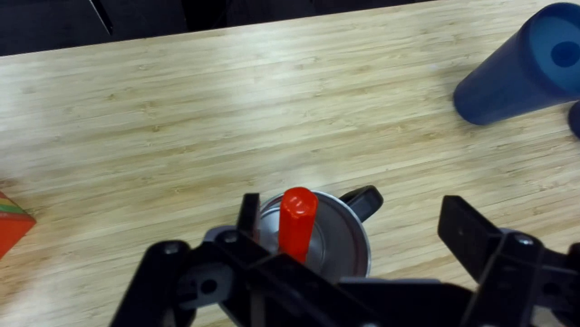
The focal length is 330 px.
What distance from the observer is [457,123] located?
1.226 ft

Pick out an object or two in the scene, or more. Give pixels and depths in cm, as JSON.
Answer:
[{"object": "slim red-orange rod", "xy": [297, 222], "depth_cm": 20.7}]

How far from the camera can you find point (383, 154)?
0.353 meters

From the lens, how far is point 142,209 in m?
0.307

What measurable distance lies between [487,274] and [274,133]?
10.46 inches

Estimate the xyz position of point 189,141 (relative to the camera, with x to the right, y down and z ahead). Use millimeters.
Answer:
(-98, -24, 325)

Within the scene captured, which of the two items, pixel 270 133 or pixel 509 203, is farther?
pixel 509 203

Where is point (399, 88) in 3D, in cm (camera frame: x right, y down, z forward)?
(12.2, -8.6, 37.2)

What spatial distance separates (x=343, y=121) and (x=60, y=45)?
1.117 metres

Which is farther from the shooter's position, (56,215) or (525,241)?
(56,215)

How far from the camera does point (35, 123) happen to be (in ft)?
1.012

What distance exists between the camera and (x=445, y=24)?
0.400 meters

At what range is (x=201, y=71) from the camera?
0.341 meters

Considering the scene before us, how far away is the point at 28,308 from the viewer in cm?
27.9

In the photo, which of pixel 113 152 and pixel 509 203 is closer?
pixel 113 152

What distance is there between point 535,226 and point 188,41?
421mm

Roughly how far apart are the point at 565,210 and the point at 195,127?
1.348ft

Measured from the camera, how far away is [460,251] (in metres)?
0.142
